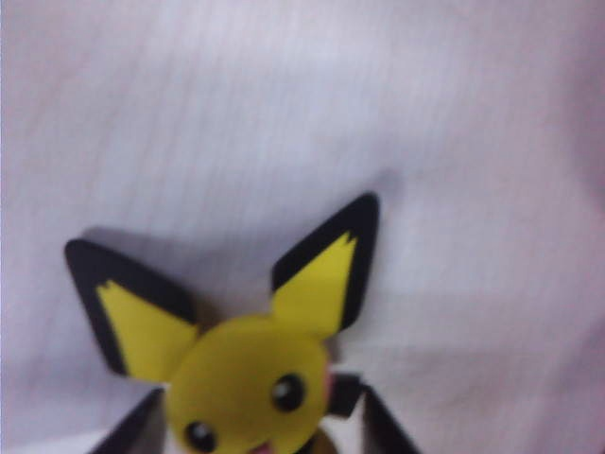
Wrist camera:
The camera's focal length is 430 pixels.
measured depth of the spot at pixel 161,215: 3.7 in
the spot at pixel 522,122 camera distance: 4.4 in
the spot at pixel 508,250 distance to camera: 4.8 in
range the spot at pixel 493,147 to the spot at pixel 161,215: 3.3 in
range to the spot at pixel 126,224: 3.7 in
